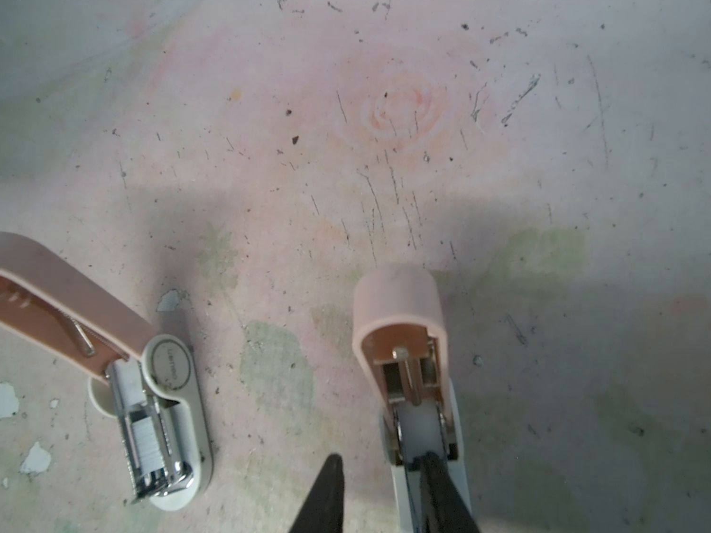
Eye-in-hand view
Suppose both were swapped for identical balls at the same spots. Which ball would appear larger, the lid seen at 400,294 or the staples seen at 150,436?
Answer: The lid.
Suppose each object is pasted where the other one was. Is the staples seen at 150,436 now to the right or left of the lid seen at 400,294?
Answer: Right.
If detections are sorted by top-left-origin y in descending order, which comes first, the stapler seen at 411,393 or the lid seen at 400,294?
Answer: The stapler.
Would it be wrong to deny that the stapler seen at 411,393 is to the right of the staples seen at 150,436, from the camera's perspective?
Answer: Yes.
Printing this photo line by line beginning at the top, would the stapler seen at 411,393 start printing earlier than the lid seen at 400,294?
Answer: No.
